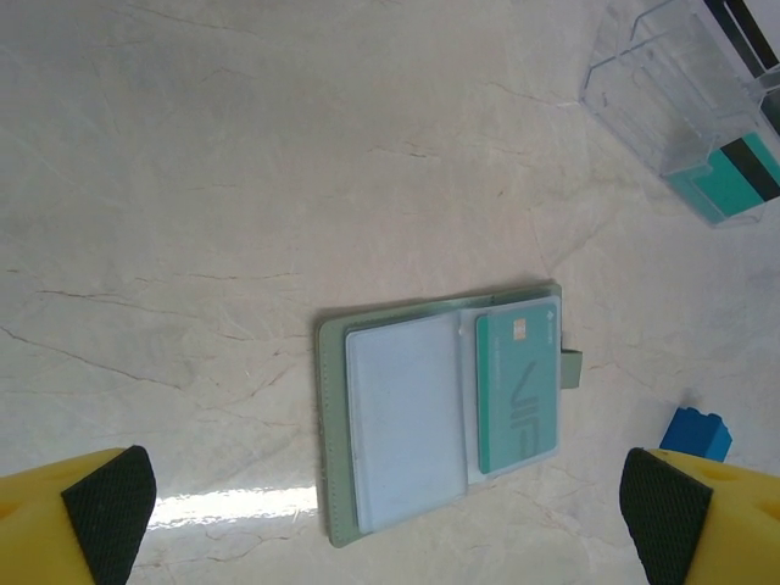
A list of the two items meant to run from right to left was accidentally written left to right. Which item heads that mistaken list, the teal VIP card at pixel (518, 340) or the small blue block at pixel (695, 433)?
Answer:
the teal VIP card
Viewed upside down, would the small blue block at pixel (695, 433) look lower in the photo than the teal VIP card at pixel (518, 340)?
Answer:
no
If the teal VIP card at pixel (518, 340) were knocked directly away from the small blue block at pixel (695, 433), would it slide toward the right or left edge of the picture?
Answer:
left
